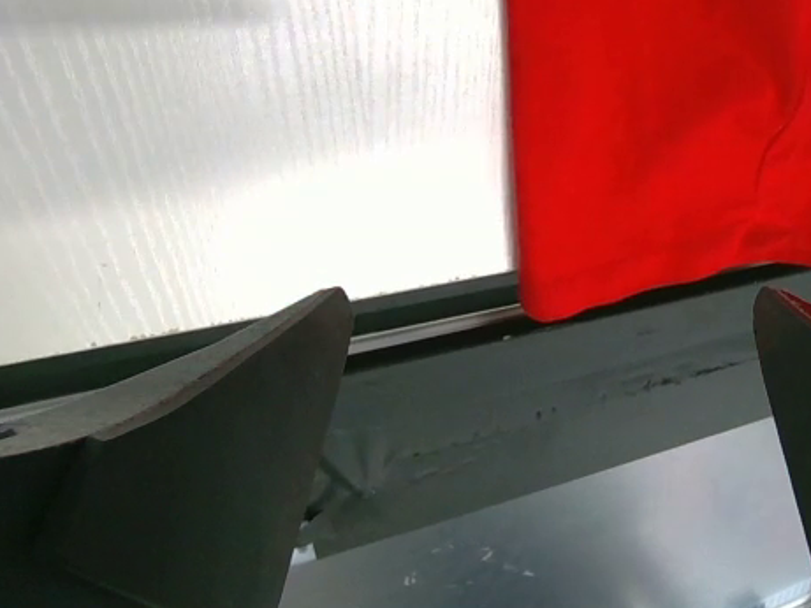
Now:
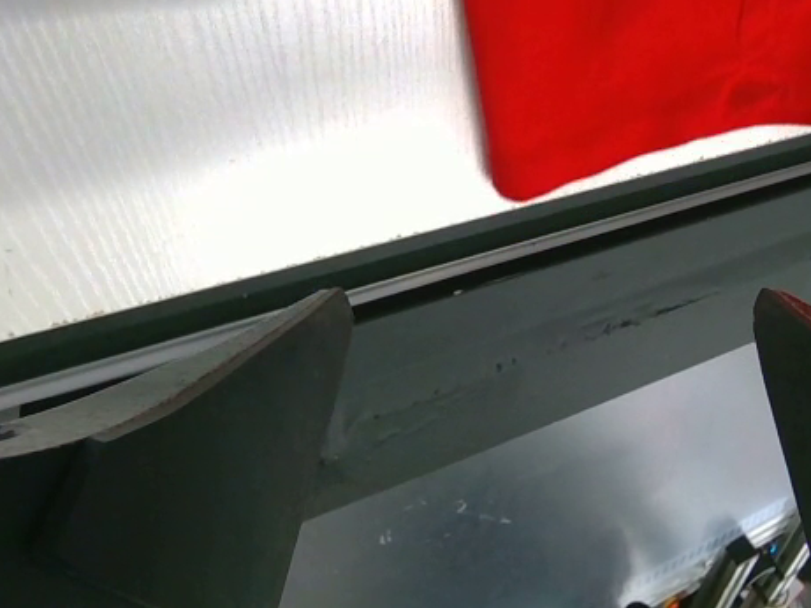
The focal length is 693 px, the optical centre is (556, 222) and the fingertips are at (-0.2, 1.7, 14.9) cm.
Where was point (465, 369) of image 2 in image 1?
[505, 414]
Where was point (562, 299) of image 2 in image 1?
[605, 352]
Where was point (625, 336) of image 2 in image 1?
[664, 394]
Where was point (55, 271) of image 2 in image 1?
[141, 287]
